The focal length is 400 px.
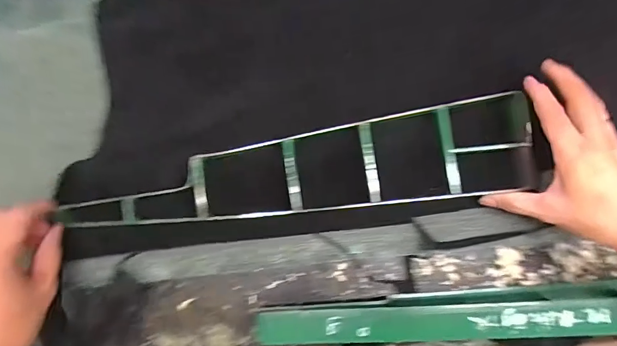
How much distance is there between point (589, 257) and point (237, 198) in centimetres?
39.9

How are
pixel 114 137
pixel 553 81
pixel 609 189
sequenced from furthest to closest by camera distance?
1. pixel 114 137
2. pixel 553 81
3. pixel 609 189

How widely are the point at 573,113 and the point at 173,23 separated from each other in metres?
0.412

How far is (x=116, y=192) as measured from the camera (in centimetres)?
43.5

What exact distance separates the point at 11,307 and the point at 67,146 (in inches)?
6.71

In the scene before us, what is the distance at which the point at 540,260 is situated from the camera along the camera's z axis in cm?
45.4

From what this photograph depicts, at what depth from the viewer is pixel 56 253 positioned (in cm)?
38.4

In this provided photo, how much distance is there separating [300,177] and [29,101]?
30.6cm

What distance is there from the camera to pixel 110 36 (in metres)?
0.422

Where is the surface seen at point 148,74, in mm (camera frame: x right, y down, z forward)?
(-177, -109, 436)

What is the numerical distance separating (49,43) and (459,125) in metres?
0.496

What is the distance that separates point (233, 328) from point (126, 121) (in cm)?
26.0

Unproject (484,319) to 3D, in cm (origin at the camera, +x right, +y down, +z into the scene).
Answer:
(16.5, 13.8, 37.0)

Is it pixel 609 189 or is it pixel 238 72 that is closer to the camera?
pixel 609 189

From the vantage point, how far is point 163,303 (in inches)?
17.46

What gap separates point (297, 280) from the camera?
447 millimetres

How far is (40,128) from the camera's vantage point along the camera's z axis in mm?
429

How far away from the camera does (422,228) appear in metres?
0.431

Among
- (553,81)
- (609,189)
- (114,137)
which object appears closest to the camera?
(609,189)

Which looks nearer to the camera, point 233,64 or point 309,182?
point 309,182

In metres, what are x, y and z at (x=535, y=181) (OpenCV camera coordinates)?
(0.231, 0.009, 0.401)

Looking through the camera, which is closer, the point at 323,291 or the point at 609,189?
the point at 609,189

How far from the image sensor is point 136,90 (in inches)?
17.08
